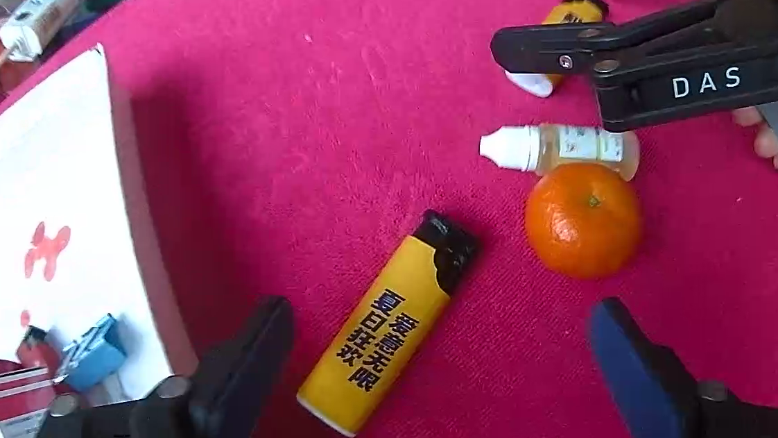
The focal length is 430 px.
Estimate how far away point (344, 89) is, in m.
0.187
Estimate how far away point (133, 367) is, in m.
0.123
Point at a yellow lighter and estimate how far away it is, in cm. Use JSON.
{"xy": [386, 323], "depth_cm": 12.9}
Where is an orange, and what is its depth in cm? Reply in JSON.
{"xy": [584, 221], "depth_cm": 12.9}
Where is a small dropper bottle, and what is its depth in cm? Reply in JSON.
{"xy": [558, 148], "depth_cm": 15.3}
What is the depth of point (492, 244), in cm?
15.4
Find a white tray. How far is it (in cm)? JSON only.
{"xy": [121, 171], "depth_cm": 12.3}
